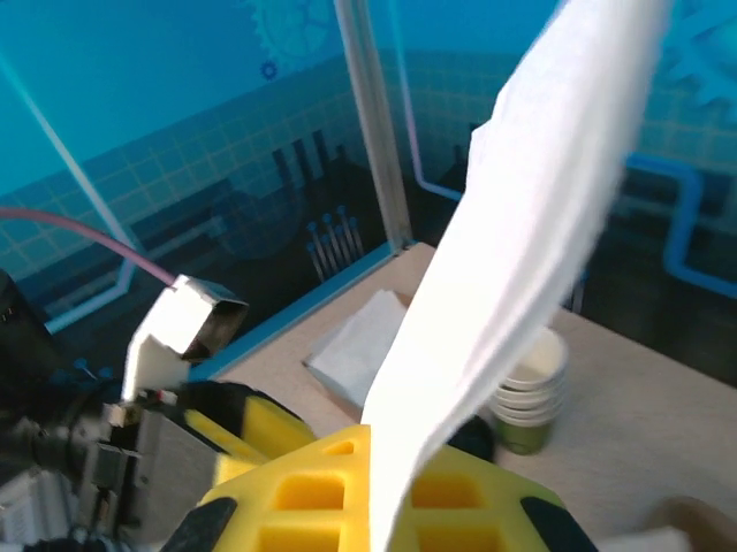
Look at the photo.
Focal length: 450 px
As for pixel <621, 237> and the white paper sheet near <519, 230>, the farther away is pixel <621, 237>.
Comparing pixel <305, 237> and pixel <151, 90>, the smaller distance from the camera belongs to pixel <151, 90>.
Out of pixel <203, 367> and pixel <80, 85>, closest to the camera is pixel <80, 85>.
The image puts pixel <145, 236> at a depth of 0.714 metres.
